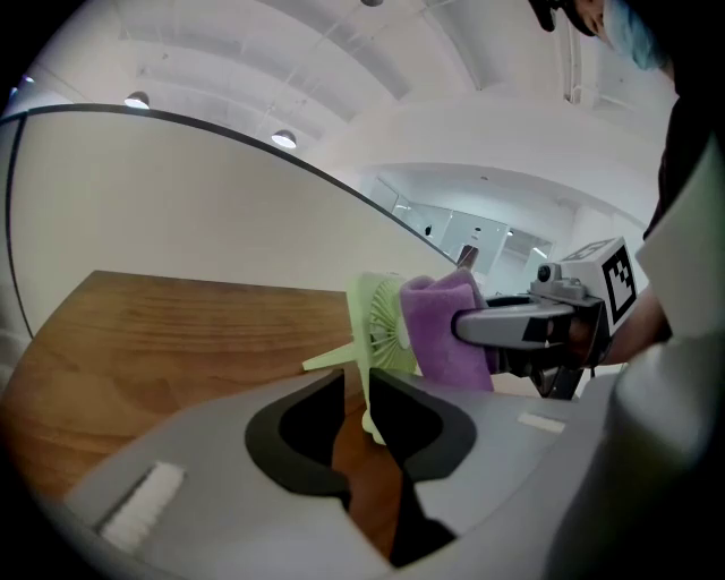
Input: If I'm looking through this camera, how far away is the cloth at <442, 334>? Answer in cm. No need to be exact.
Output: The cloth at <442, 334> sits about 13 centimetres away.
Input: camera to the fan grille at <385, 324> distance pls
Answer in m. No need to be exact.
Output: It's 0.16 metres away.
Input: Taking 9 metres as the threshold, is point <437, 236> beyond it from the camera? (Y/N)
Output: N
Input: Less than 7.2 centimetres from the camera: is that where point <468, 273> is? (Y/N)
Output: N
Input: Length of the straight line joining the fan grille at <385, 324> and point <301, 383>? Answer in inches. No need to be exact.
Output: Around 4 inches, point to point.
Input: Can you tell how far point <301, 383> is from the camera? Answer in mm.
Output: It's about 77 millimetres away.
